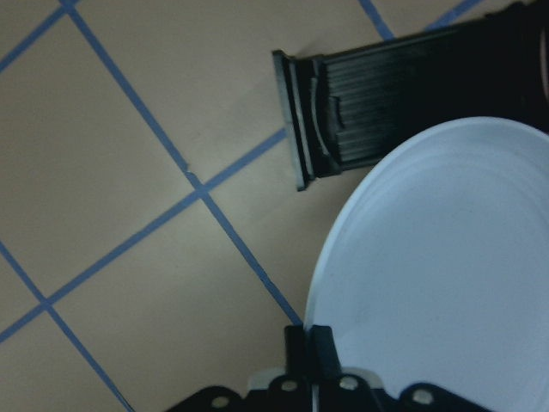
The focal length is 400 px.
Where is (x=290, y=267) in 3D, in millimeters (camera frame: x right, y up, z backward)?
(18, -67, -432)

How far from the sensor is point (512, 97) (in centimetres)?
33.6

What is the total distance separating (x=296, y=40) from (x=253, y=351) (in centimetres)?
33.7

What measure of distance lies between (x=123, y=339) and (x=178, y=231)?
154mm

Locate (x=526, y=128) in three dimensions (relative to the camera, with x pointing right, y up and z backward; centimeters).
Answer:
(11.5, 3.5, -18.1)

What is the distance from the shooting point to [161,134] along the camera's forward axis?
418mm

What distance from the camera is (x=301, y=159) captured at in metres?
0.350

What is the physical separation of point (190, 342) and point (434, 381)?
0.320m

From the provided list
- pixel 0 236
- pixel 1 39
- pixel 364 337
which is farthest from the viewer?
pixel 0 236

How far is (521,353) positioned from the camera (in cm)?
21.9

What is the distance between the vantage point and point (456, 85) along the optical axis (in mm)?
346

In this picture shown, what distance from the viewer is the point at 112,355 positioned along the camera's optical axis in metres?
0.479

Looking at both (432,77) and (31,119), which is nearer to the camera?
(432,77)

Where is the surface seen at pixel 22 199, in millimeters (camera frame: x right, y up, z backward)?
(-284, 8, -450)

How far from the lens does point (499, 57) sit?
33.2 centimetres

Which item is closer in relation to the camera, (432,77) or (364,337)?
(364,337)

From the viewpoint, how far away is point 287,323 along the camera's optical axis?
1.464 feet

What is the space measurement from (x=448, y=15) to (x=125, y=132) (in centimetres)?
33.6

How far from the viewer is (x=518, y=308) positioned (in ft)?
0.706

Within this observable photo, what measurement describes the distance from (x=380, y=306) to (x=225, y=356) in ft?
1.015

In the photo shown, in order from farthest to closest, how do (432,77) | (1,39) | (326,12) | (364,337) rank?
1. (1,39)
2. (326,12)
3. (432,77)
4. (364,337)

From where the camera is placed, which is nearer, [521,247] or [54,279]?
[521,247]

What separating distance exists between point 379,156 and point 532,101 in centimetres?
13.1
